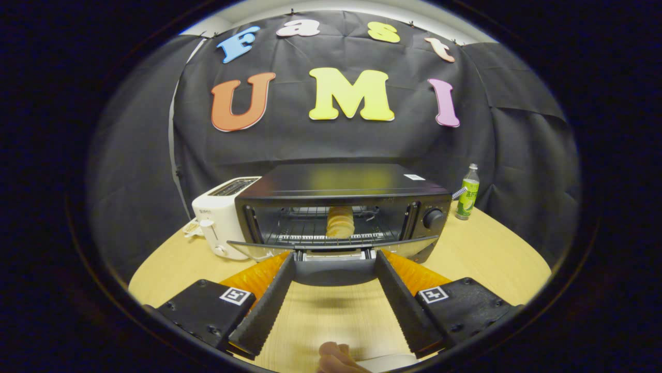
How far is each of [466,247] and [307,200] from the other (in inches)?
15.92

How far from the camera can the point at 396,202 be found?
0.210 m

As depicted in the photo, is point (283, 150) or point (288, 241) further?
point (283, 150)

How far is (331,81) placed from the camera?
591 mm

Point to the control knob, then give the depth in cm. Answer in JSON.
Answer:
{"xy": [433, 218], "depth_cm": 21.6}

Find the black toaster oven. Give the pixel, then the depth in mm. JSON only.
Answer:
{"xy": [341, 189], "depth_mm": 230}

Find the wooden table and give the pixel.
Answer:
[480,254]

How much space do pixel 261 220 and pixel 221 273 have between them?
18.6 cm

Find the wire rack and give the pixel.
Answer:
[300, 228]

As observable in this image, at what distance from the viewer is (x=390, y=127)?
626mm

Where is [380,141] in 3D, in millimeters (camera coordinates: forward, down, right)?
(637, -238, 185)

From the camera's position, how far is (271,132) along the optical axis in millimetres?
619

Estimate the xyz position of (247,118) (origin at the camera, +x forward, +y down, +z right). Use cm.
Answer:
(59.7, -37.3, -37.9)

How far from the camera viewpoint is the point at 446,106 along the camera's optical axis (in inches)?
23.38

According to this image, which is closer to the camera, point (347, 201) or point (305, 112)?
point (347, 201)

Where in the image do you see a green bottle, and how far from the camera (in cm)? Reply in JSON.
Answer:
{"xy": [468, 199], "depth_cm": 42.7}

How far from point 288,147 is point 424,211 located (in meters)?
0.571

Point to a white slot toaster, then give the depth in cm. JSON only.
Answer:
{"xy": [220, 223], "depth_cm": 24.0}

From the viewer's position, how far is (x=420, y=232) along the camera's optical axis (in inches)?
9.35

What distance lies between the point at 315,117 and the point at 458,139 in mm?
698

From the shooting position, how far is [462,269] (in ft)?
0.788

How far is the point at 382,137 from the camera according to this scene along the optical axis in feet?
2.077

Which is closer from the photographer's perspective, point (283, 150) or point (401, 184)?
point (401, 184)
